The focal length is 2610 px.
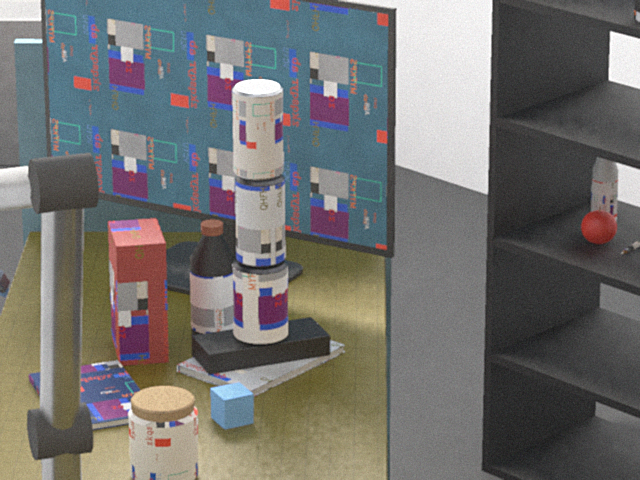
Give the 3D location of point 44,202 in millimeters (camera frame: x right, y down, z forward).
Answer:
(-286, -39, 2714)

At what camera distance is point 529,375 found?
4.614 meters

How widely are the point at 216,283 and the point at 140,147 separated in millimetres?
347

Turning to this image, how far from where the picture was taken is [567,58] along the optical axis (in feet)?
15.114

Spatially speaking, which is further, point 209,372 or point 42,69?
point 42,69

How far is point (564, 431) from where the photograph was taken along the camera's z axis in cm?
488.2

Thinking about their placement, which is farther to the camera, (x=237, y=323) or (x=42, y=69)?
(x=42, y=69)

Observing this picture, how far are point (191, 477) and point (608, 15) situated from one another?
1415mm

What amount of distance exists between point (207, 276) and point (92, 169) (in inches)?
35.05

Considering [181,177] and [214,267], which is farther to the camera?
[181,177]

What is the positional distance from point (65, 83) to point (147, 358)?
0.532 metres

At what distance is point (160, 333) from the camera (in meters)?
3.562

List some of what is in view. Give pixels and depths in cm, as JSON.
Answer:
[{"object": "can", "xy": [260, 304], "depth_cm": 350.4}, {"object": "box", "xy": [138, 291], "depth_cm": 353.4}]

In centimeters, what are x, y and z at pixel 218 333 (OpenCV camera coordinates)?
(-13.9, 12.8, 357.0)

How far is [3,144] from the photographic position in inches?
247.95

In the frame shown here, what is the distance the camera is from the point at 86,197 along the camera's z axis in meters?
2.727

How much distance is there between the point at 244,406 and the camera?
3383 mm

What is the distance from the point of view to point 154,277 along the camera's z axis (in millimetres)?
3531
